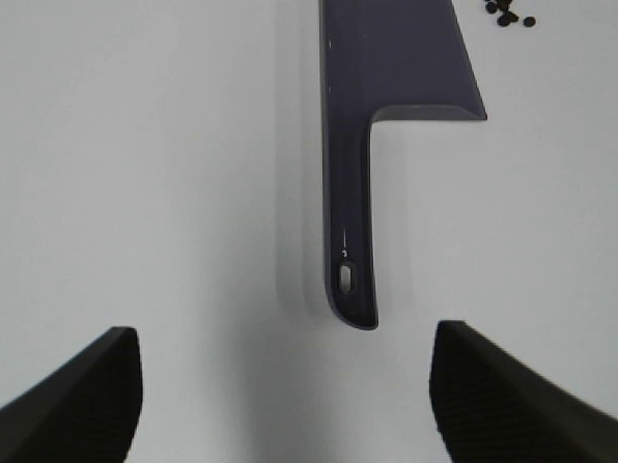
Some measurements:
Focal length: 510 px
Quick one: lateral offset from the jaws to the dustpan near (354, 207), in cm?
4.5 right
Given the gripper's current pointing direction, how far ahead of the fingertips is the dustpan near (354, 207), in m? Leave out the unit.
0.190
